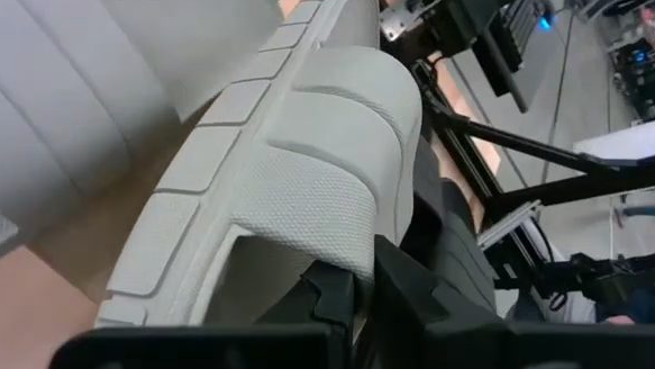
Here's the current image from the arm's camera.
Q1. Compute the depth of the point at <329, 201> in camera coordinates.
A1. about 0.091 metres

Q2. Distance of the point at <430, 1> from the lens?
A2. about 0.721 metres

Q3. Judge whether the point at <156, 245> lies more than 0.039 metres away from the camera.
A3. yes

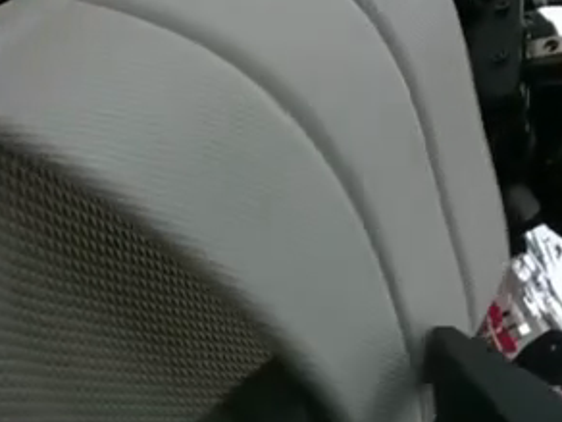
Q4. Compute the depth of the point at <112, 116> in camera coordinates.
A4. about 0.078 metres

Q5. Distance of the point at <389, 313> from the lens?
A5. about 0.099 metres

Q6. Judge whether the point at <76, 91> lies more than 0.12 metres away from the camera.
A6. no

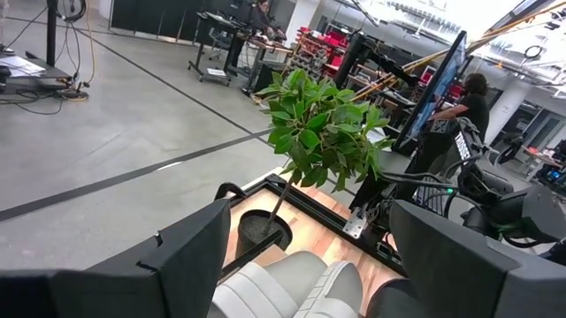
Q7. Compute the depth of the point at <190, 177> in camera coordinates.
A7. about 1.992 metres

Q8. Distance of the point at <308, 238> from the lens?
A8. about 0.706 metres

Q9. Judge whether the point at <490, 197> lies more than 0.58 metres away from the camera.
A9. no

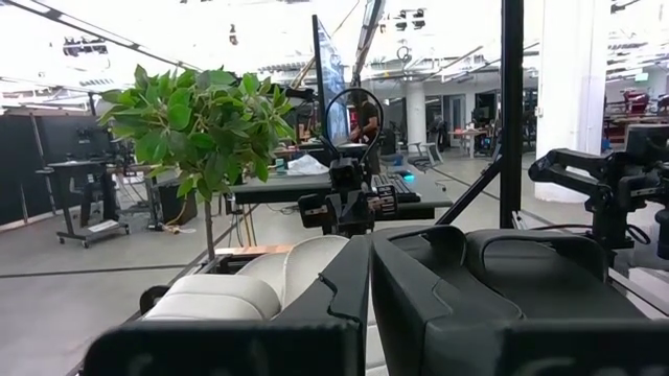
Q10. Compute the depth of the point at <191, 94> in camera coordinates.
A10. about 0.439 metres

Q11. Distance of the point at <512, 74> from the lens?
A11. about 0.699 metres

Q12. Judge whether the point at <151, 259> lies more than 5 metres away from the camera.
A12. no

